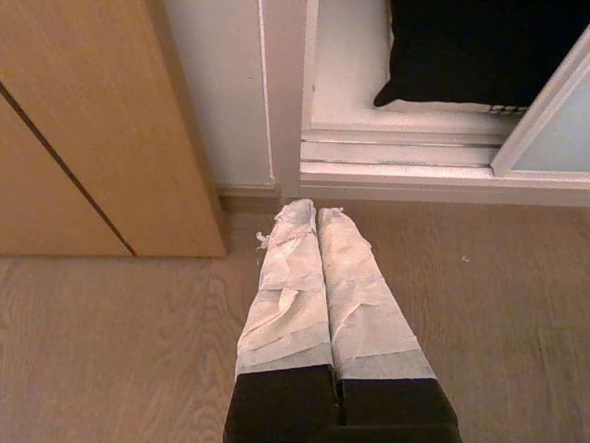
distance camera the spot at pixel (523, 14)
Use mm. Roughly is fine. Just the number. 806
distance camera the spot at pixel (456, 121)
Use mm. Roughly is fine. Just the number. 798
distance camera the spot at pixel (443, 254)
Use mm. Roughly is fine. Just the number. 773
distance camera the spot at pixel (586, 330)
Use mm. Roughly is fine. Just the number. 721
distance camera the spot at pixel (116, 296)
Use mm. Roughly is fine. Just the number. 722
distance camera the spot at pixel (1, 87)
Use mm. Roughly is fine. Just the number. 368
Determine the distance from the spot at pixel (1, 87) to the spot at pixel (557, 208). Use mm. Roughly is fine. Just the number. 855
